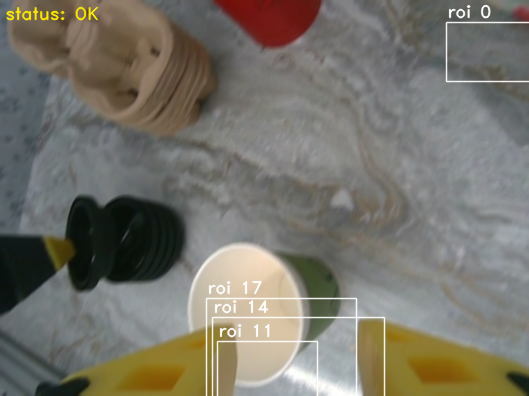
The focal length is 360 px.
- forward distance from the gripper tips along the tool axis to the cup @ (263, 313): 16.5 centimeters
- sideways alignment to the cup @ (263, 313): left: 2.4 centimeters
